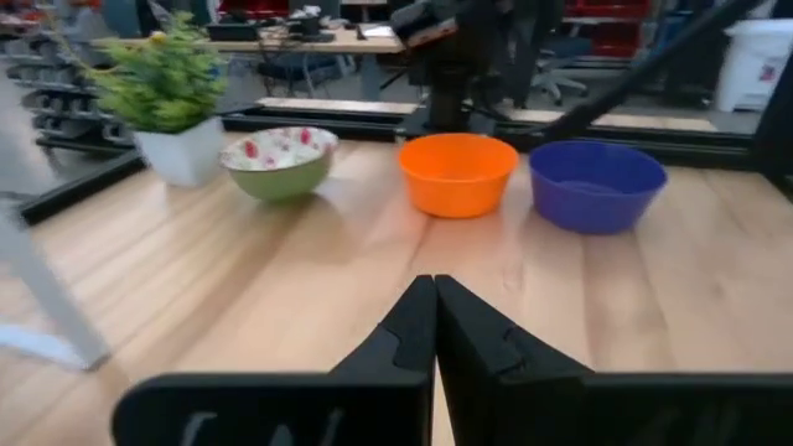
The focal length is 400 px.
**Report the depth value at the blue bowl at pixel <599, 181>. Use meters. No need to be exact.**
0.41m, roughly.

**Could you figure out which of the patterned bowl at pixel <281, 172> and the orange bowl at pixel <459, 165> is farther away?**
The orange bowl is the farther one.

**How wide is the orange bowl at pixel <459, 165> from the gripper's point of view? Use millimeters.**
Somewhere near 94mm.

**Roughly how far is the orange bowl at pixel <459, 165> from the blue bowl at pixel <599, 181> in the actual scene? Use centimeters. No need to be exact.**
The distance is about 14cm.

